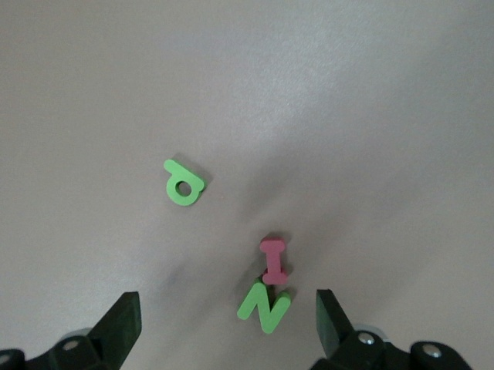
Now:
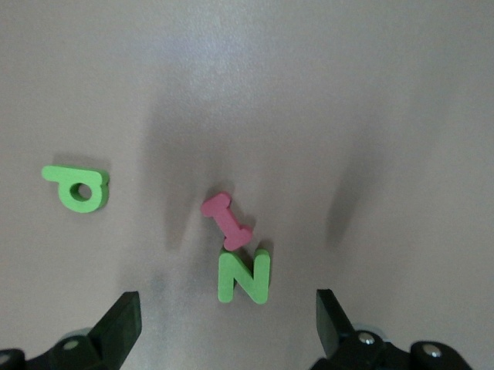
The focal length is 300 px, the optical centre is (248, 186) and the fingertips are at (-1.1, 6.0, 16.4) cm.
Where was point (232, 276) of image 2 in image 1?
[256, 302]
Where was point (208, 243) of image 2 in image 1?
[250, 269]
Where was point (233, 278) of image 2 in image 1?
[256, 304]
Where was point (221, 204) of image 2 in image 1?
[277, 248]
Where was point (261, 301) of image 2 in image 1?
[267, 331]
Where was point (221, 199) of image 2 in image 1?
[279, 244]
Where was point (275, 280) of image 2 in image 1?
[285, 322]
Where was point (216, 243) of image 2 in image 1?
[256, 271]
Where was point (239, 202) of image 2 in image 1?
[288, 251]
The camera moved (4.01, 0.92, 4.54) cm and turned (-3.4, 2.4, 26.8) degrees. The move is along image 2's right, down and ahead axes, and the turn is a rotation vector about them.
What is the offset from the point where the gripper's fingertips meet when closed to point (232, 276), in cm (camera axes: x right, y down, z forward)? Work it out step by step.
In image 1: (256, 302)
Lens distortion: small
Corrected for the turn = (256, 302) rotated by (3.4, -2.4, -26.8) degrees = (290, 269)
Parallax in x = 290 - 232 = 58 px
Pixels from centre = 290 - 248 = 42 px
Depth = (focal length * move right - pixels from centre * move ahead) / parallax = (300 * 4.01 - 42 * 4.54) / 58 = (1203 - 190.68) / 58 = 1012.32 / 58 = 17.5 cm
Right of the camera = (x - centre x) * depth / focal length = (232 - 248) * 17.5 / 300 = -0.9 cm
Down from the camera = (y - centre y) * depth / focal length = (276 - 186) * 17.5 / 300 = 5.2 cm
Offset = (right, down, depth) - fingertips = (-0.9, 5.2, 17.5) - (-1.1, 6.0, 16.4) = (0.2, -0.8, 1.1) cm
Would closing now pinch that exact spot? maybe
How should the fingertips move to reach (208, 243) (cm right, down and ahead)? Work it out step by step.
In image 1: (250, 269)
Lens distortion: small
Corrected for the turn = (250, 269) rotated by (3.4, -2.4, -26.8) degrees = (271, 244)
Parallax in x = 271 - 208 = 63 px
Pixels from centre = 271 - 248 = 23 px
Depth = (focal length * move right - pixels from centre * move ahead) / parallax = (300 * 4.01 - 23 * 4.54) / 63 = (1203 - 104.42) / 63 = 1098.58 / 63 = 17.4 cm
Right of the camera = (x - centre x) * depth / focal length = (208 - 248) * 17.4 / 300 = -2.3 cm
Down from the camera = (y - centre y) * depth / focal length = (243 - 186) * 17.4 / 300 = 3.3 cm
Offset = (right, down, depth) - fingertips = (-2.3, 3.3, 17.4) - (-1.1, 6.0, 16.4) = (-1.2, -2.7, 1.0) cm
Would closing now pinch that exact spot? no
